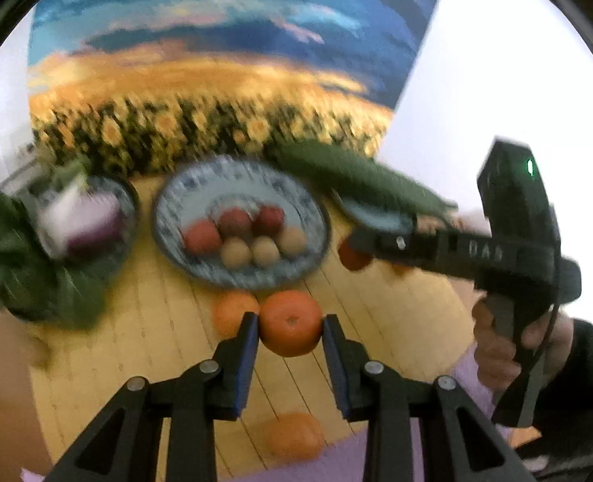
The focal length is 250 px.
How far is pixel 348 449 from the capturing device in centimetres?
12.6

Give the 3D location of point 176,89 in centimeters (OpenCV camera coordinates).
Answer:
(-12.0, -15.7, 19.5)

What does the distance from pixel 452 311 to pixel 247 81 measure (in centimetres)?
35.9

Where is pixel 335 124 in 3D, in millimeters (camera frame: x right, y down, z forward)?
(55, -163, 314)

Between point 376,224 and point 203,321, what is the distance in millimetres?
230

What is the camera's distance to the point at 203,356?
0.486 feet

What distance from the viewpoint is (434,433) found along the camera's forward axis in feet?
0.158

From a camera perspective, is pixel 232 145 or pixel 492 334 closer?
pixel 492 334

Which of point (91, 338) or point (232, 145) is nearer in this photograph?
point (91, 338)

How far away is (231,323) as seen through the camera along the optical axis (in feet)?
0.476

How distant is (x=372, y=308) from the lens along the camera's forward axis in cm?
22.1

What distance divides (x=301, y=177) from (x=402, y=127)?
23.7cm

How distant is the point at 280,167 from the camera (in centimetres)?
28.3

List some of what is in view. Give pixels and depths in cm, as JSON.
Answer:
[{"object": "tangerine", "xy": [291, 323], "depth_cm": 11.1}, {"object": "mat", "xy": [170, 344], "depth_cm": 14.5}]

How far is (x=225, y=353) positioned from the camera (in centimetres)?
8.4

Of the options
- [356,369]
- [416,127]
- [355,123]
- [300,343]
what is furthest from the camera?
[416,127]

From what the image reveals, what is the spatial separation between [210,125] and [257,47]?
10.4cm

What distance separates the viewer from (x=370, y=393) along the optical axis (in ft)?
0.217
